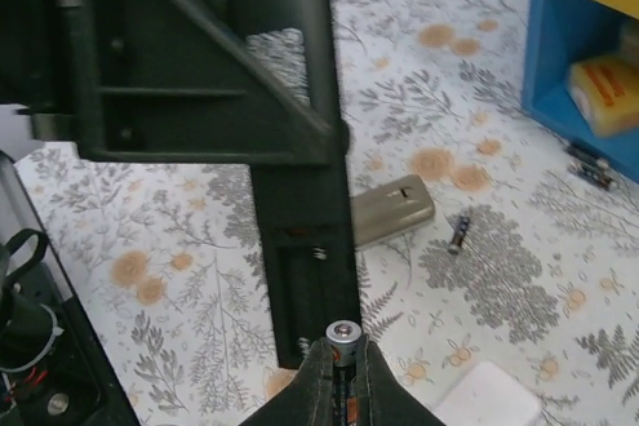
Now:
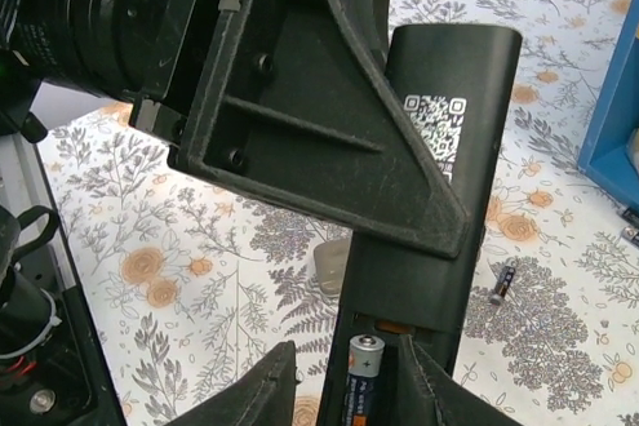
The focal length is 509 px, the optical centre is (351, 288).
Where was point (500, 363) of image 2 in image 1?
[463, 307]
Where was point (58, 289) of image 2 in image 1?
[57, 302]
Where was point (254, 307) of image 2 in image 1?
[235, 291]
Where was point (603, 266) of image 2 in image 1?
[552, 202]
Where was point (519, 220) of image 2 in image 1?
[470, 170]
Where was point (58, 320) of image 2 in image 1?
[61, 330]
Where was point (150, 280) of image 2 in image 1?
[138, 281]
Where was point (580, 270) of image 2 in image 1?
[531, 209]
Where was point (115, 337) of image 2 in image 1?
[114, 337]
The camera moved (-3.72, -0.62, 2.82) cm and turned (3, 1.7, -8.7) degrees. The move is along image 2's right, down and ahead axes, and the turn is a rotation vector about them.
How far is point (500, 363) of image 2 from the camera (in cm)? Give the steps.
In image 1: (463, 307)
Lens distortion: small
Corrected for the turn = (463, 307) rotated by (-3, -1.7, 8.7) degrees = (442, 349)
Parallax in x = 442 - 500 = -58 px
Pixels from centre = 442 - 351 = 91 px
Depth = (focal length × move right - pixels from centre × move ahead) / parallax = (509 × (-3.72) - 91 × 2.82) / (-58) = (-1893.48 - 256.62) / (-58) = -2150.1 / (-58) = 37.1 cm
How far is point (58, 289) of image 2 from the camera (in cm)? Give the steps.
In image 1: (57, 302)
Lens distortion: small
Corrected for the turn = (57, 302) rotated by (-3, -1.7, 8.7) degrees = (36, 282)
Parallax in x = 36 - 58 = -22 px
Pixels from centre = 36 - 351 = -315 px
Depth = (focal length × move right - pixels from centre × move ahead) / parallax = (509 × (-3.72) - (-315) × 2.82) / (-22) = (-1893.48 - (-888.3)) / (-22) = -1005.18 / (-22) = 45.7 cm
